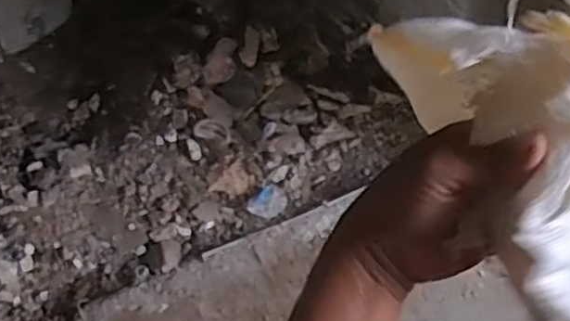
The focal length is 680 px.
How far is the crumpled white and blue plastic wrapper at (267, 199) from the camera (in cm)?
150.7
